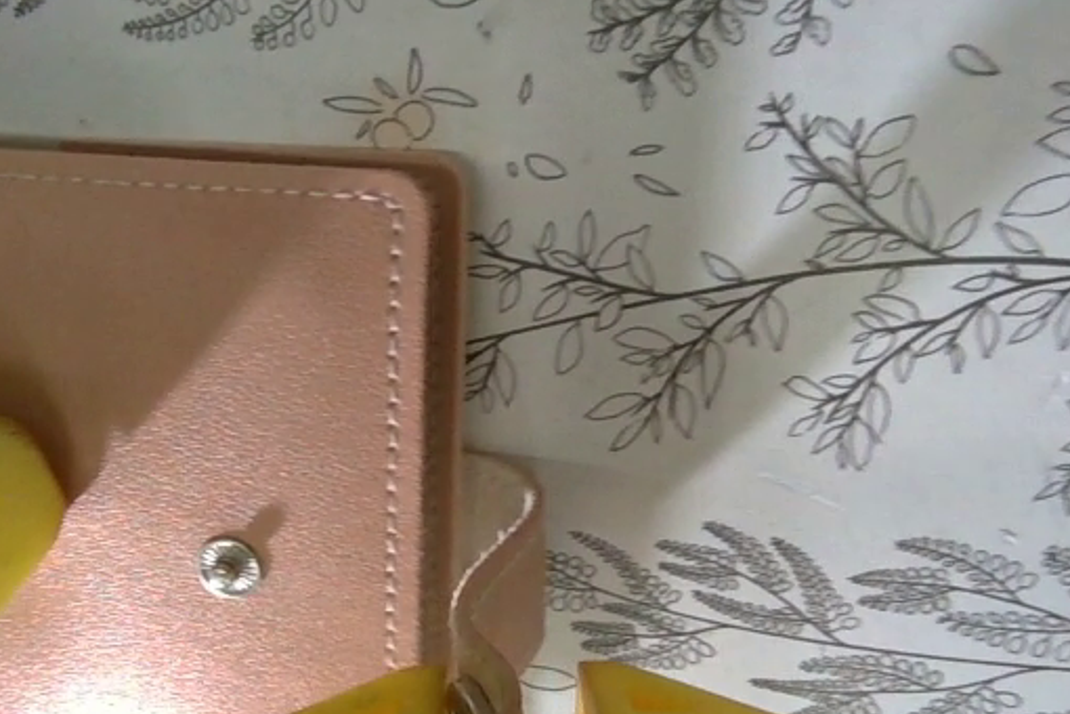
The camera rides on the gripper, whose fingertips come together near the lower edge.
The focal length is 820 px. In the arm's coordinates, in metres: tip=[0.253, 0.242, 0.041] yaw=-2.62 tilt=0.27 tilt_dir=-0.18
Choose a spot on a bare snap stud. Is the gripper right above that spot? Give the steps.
Bare snap stud: pixel (229, 561)
Where the gripper would land: (516, 703)
Error right in the picture ≈ -0.041 m
Error up in the picture ≈ 0.010 m
Picture right, in the arm's axes = (cos(yaw), sin(yaw)) = (cos(-2.62), sin(-2.62)) = (-0.867, -0.498)
Picture up, in the arm's axes = (-sin(yaw), cos(yaw)) = (0.498, -0.867)
Move = error right × picture right + error up × picture up = -0.041 × (-0.867, -0.498) + 0.010 × (0.498, -0.867) = (0.041, 0.012) m
Target = tip + move = (0.253, 0.242) + (0.041, 0.012) = (0.294, 0.254) m
Distance to move = √(0.041² + 0.012²) = 0.043 m
Lined up (within 0.02 m)? 0.043 ≥ 0.02, so no
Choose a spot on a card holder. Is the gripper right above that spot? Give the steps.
Card holder: pixel (166, 353)
Where the gripper would land: (516, 703)
Error right in the picture ≈ -0.045 m
Error up in the picture ≈ 0.038 m
Picture right, in the arm's axes = (cos(yaw), sin(yaw)) = (cos(-2.62), sin(-2.62)) = (-0.867, -0.498)
Picture up, in the arm's axes = (-sin(yaw), cos(yaw)) = (0.498, -0.867)
Move = error right × picture right + error up × picture up = -0.045 × (-0.867, -0.498) + 0.038 × (0.498, -0.867) = (0.058, -0.011) m
Target = tip + move = (0.253, 0.242) + (0.058, -0.011) = (0.311, 0.231) m
Distance to move = √(0.058² + (-0.011)²) = 0.059 m
Lined up (within 0.02 m)? 0.059 ≥ 0.02, so no
